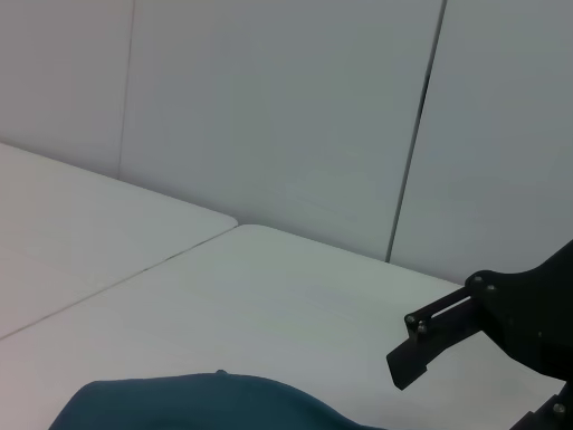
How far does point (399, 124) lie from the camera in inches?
30.40

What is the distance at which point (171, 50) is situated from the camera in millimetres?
863

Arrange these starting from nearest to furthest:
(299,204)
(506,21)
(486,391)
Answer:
(486,391) → (506,21) → (299,204)

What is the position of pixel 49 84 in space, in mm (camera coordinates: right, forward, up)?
(-328, 941, 181)

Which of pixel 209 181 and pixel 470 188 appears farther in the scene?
pixel 209 181

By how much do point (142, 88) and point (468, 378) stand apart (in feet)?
1.82

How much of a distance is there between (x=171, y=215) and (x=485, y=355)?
0.40 m

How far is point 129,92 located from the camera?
0.90 m

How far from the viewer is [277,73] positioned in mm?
815

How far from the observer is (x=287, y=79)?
31.96 inches

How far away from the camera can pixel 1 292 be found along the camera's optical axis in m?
0.56

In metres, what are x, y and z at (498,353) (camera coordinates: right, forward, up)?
(0.193, 0.628, -0.126)

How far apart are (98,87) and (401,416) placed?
62.2 centimetres

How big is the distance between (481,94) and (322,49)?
18.8 cm

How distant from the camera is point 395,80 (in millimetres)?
763

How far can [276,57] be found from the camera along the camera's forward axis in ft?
2.66

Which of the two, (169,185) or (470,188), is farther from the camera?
(169,185)

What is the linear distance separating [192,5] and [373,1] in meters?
0.23

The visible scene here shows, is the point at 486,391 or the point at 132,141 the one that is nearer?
the point at 486,391

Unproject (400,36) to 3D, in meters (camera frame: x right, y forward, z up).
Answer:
(0.125, 0.751, 0.197)

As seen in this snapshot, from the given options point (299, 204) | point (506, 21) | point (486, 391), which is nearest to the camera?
point (486, 391)

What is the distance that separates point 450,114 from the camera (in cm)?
74.8

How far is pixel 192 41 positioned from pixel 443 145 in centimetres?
33.6
